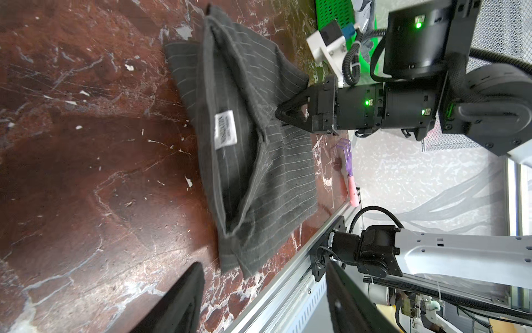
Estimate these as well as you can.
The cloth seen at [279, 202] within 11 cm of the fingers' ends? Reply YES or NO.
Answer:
NO
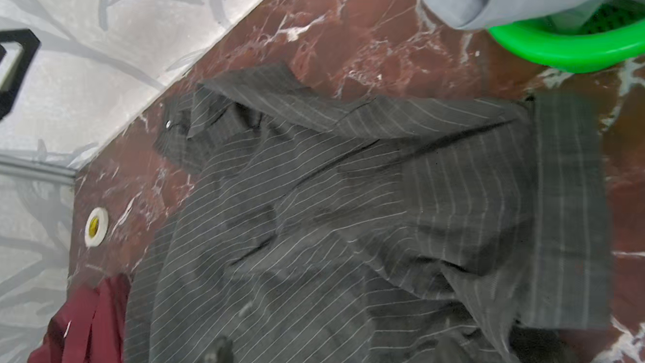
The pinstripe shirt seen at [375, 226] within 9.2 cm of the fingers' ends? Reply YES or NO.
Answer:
NO
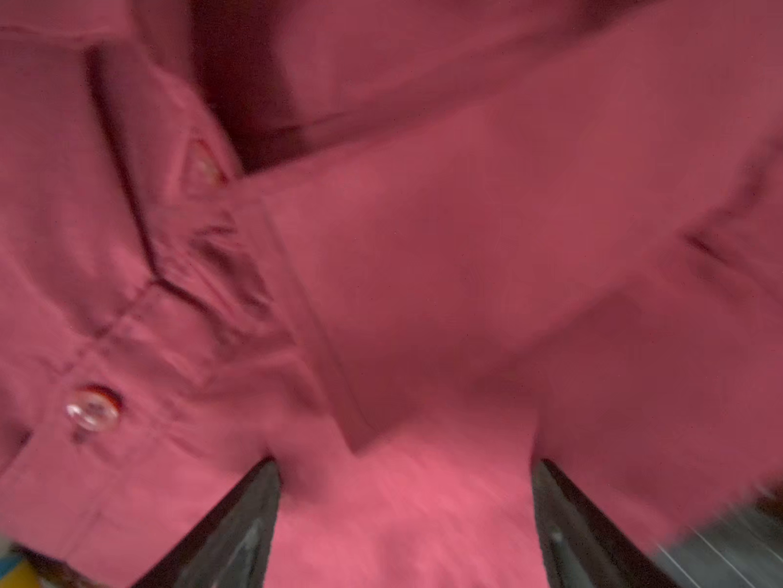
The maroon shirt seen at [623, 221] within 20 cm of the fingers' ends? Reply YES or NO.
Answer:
YES
